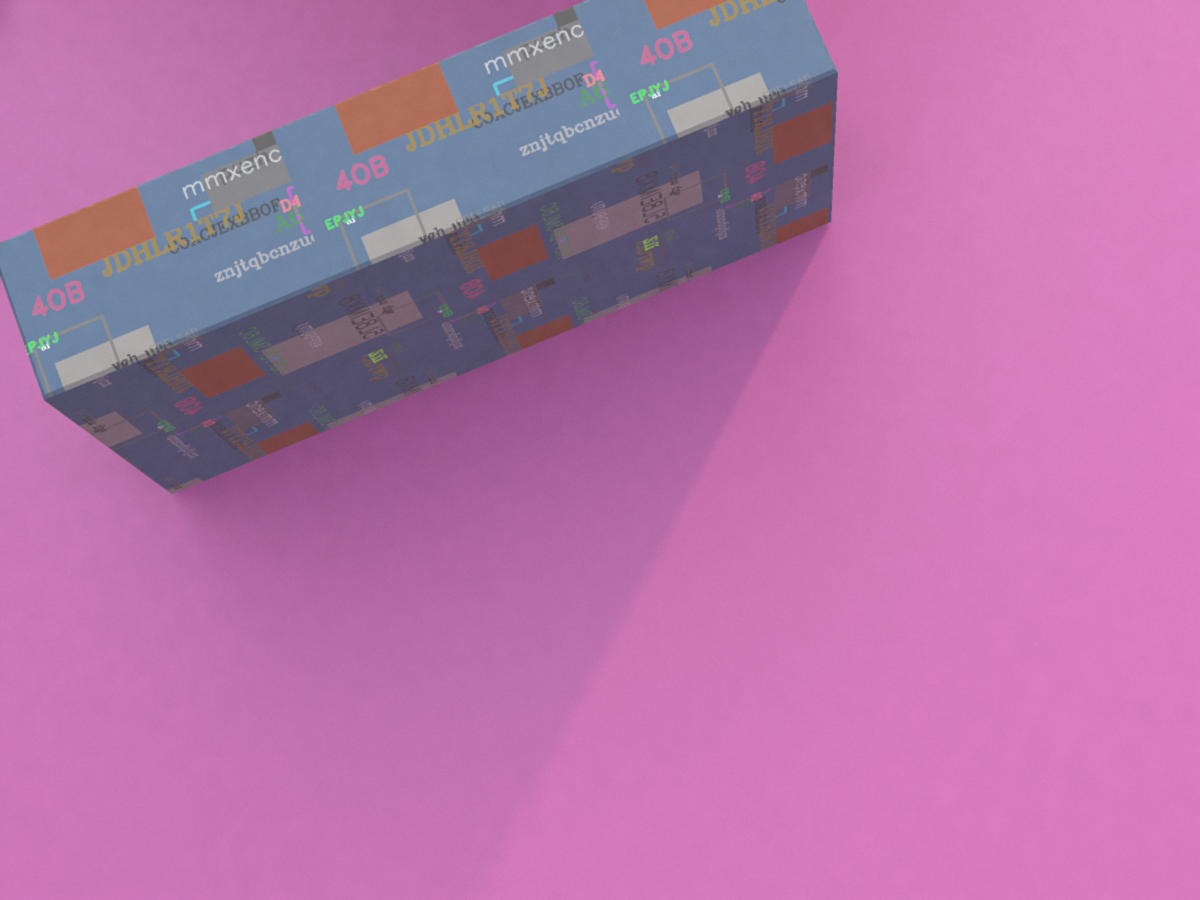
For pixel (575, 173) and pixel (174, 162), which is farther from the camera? Pixel (174, 162) is further away.
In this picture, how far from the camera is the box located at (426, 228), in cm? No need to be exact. Close to 46 centimetres.
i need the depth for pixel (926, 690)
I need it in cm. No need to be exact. Around 53 centimetres.
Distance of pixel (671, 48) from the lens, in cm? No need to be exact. Depth: 46 centimetres.
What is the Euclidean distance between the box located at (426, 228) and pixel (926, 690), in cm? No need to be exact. 17 centimetres
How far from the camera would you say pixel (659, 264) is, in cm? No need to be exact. That's 53 centimetres.
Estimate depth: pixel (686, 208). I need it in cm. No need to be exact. Depth: 50 centimetres.
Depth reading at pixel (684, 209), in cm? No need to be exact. Depth: 50 centimetres.
